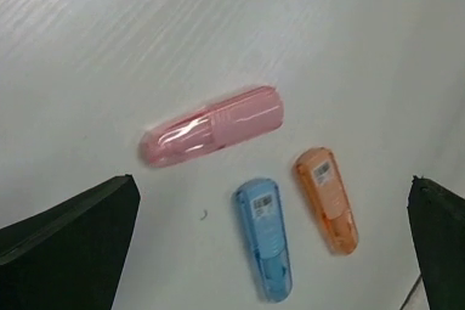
Operator: For the pink cap located at (x=230, y=122), is its width over 50 mm? True or false?
Robot: False
Operator: What does the orange capsule located at (x=316, y=165) measure across? A rough figure will do.
Robot: Approximately 25 mm
Operator: The pink cap located at (x=230, y=122): how long? A rough figure will do.
Robot: Approximately 87 mm
Operator: Find the depth of the orange capsule located at (x=316, y=165). A rough figure will do.
Robot: Approximately 309 mm
